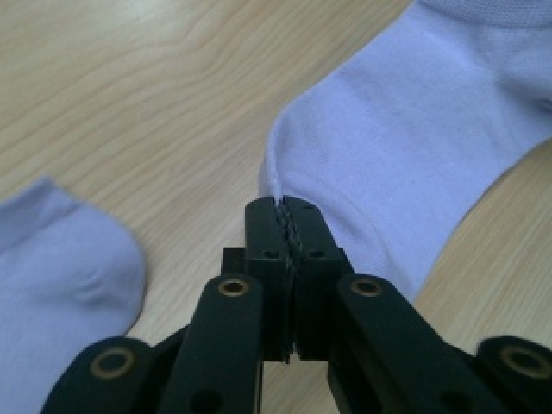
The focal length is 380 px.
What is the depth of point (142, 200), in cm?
16.2
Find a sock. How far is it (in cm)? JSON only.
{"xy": [476, 80], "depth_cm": 16.4}
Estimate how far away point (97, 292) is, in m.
0.14
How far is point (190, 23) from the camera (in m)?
0.21
